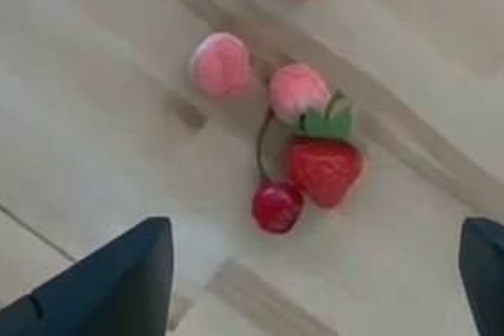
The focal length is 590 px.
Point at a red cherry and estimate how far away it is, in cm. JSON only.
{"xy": [277, 201], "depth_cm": 24.8}
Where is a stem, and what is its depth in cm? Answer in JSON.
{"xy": [270, 116], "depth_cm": 26.6}
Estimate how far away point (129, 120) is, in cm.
26.1
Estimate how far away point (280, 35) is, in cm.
26.6
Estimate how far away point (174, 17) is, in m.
0.263
